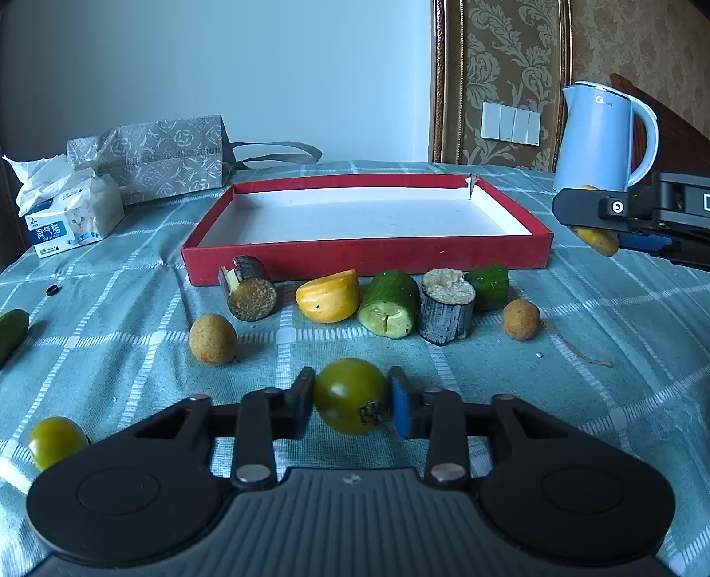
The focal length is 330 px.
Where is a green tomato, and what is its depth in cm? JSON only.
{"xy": [351, 395], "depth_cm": 12.4}
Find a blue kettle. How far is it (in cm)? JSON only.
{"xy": [604, 138], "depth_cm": 40.6}
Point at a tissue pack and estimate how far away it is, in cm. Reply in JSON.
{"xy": [73, 218], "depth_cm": 30.7}
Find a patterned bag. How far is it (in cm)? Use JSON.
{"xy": [164, 158], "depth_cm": 42.8}
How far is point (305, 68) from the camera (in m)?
0.624
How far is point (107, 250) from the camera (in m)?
0.311
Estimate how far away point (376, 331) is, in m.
0.201
